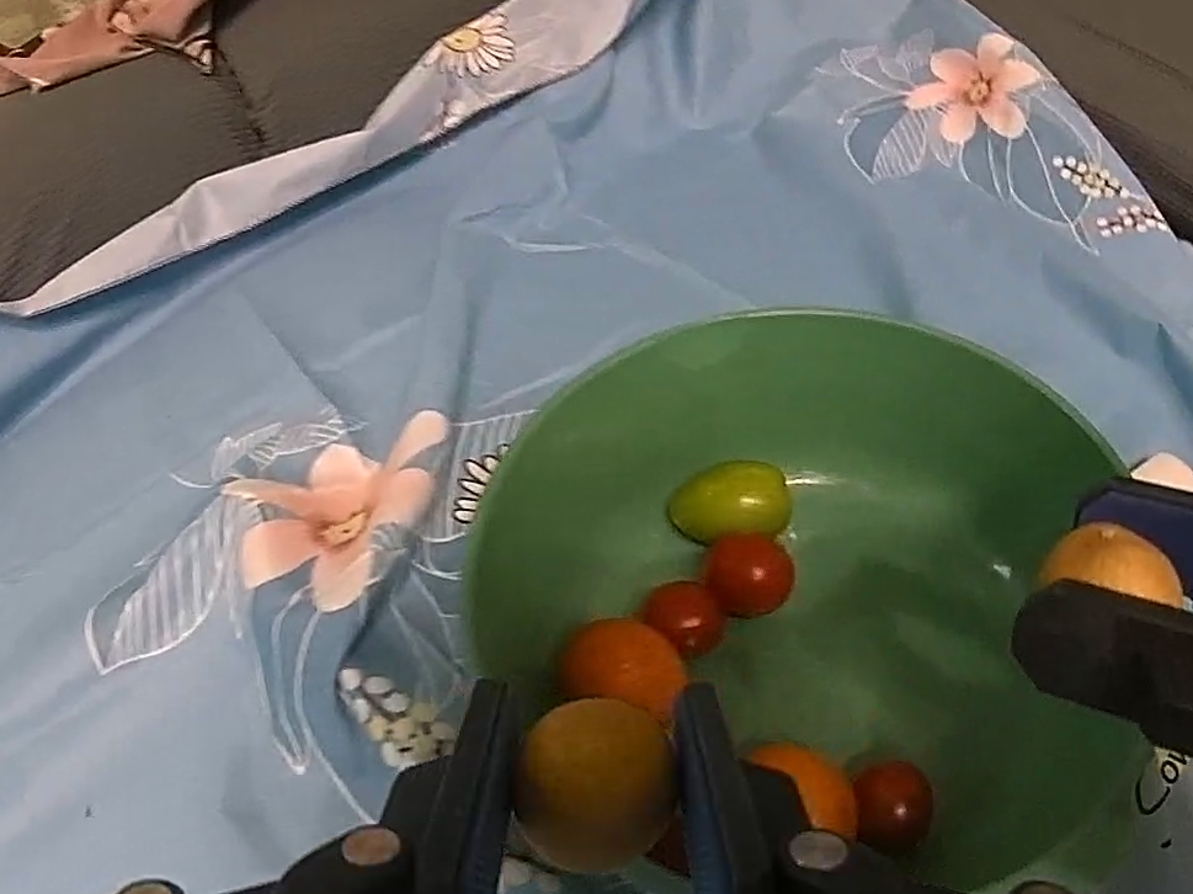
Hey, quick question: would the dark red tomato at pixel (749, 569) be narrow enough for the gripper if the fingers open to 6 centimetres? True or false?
true
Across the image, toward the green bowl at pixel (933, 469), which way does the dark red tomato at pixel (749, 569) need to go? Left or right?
right
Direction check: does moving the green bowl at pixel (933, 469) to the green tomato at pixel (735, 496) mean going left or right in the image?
left
